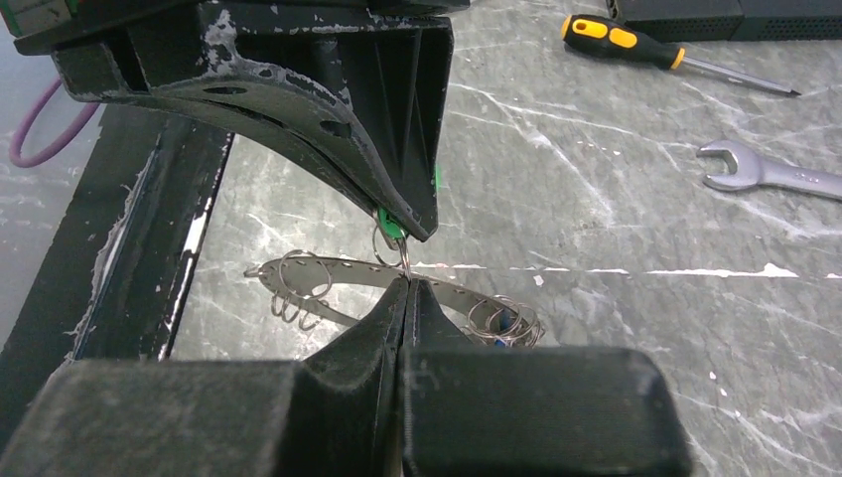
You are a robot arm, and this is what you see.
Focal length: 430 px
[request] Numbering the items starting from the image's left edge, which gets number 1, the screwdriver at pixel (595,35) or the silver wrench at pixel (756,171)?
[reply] the screwdriver
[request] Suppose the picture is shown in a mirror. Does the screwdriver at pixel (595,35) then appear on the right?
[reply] no
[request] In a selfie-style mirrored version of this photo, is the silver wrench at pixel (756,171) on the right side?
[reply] no
